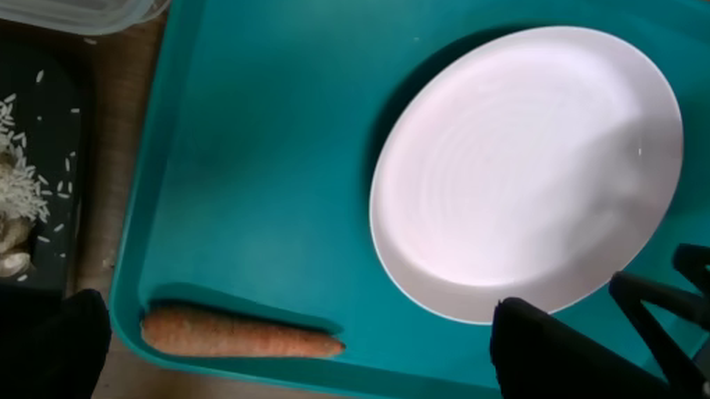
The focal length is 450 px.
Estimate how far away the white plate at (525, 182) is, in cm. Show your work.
Actual size: about 19.1 cm
Edges: (407, 294), (645, 57)
Apparent size = sqrt((645 - 407)^2 + (294 - 57)^2) = 336 px
Depth = focal length * actual size / apparent size = 450 * 19.1 / 336 = 25.6 cm
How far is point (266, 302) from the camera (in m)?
0.293
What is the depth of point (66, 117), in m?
0.237
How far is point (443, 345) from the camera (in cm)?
32.1
